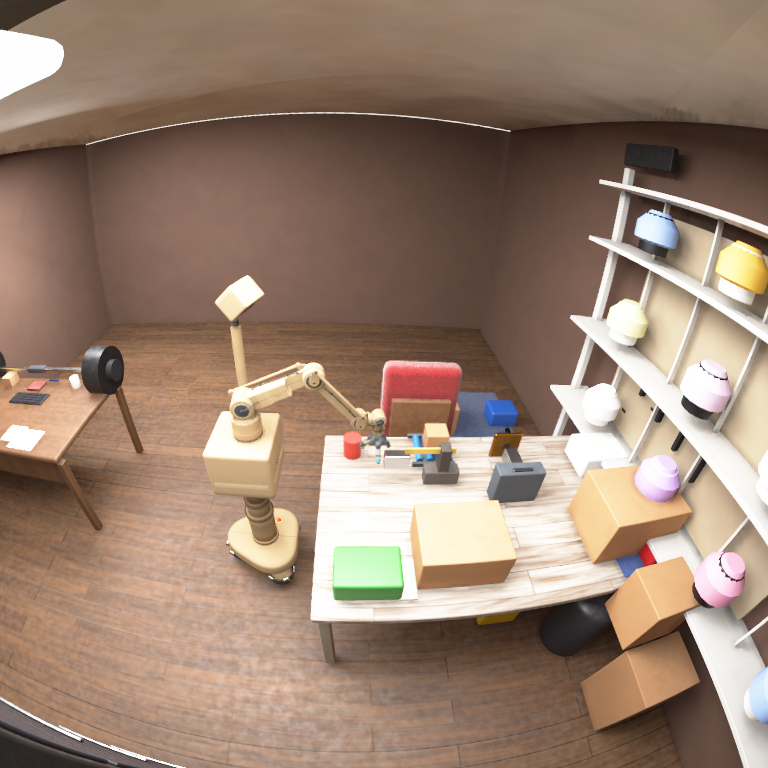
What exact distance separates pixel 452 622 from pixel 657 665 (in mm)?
1265

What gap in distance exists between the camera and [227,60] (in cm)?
157.3

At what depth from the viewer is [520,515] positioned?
1.99 meters

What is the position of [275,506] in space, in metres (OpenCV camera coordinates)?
(-0.827, 0.934, 2.825)

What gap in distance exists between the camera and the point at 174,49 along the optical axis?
4.006 feet

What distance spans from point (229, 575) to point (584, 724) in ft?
7.95

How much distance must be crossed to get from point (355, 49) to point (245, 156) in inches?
138.55

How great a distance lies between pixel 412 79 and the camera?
2.18m

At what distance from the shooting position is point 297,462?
3257mm

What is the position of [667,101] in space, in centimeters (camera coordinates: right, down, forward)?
(149.5, -149.0, 130.5)

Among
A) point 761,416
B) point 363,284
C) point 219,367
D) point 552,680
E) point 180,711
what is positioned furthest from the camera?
point 363,284

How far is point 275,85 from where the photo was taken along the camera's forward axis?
238.6 cm

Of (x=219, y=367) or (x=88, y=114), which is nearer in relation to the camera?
(x=88, y=114)

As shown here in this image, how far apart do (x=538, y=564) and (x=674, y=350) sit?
56.19 inches

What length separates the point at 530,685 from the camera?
5.613 ft

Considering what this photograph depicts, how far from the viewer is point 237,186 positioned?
15.044ft

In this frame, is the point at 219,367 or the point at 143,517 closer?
the point at 143,517

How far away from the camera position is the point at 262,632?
6.414ft

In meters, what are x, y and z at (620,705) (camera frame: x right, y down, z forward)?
(1.215, 1.652, 1.276)

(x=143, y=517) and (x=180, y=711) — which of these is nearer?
(x=180, y=711)

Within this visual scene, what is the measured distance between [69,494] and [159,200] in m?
4.11

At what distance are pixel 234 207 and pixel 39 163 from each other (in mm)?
2860

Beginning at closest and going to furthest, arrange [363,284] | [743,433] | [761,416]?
[761,416] → [743,433] → [363,284]
